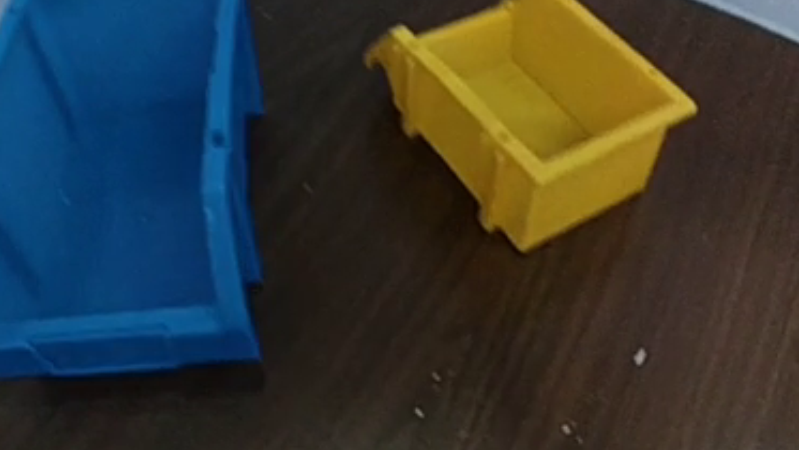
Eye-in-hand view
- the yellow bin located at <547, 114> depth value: 48 centimetres
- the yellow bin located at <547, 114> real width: 13 centimetres
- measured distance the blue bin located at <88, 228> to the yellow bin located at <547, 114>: 31 centimetres
